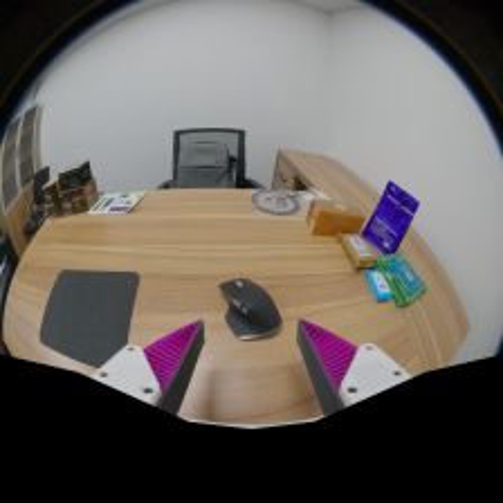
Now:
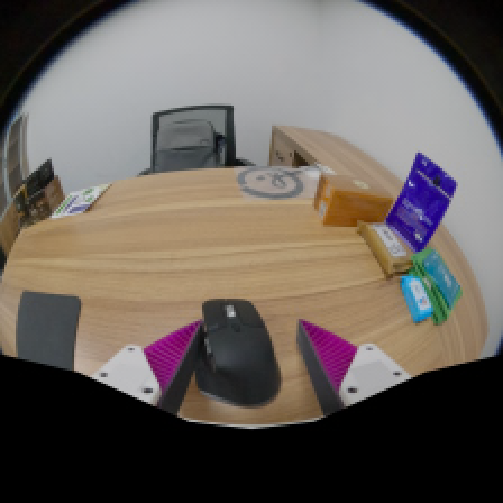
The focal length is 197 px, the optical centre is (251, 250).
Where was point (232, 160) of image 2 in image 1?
[241, 179]
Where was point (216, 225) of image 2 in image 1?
[239, 231]
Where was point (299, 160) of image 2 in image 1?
[299, 184]
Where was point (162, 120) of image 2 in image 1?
[183, 138]
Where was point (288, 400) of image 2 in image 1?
[287, 333]
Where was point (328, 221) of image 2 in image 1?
[316, 232]
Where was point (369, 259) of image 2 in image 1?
[343, 257]
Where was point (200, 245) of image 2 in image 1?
[230, 243]
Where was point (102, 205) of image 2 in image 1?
[143, 208]
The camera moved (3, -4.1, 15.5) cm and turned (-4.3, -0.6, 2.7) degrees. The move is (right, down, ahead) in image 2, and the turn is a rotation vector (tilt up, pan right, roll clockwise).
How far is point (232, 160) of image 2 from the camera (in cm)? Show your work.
Match in image 1: (241, 179)
Lens distortion: too large to triangulate
Depth by eye ≈ 90.8 cm
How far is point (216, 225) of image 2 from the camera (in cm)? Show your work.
Match in image 1: (239, 231)
Lens distortion: small
Corrected for the turn = (239, 231) rotated by (4.3, 0.6, -2.7) degrees = (240, 217)
Shift in x = 240 - 216 = 24 px
Pixels from centre = 240 - 251 = -11 px
Depth = (focal length * move right - pixels from centre * move ahead) / shift = (197 * 3 - (-11) * 15.5) / 24 = (591 - (-170.5)) / 24 = 761.5 / 24 = 31.7 cm
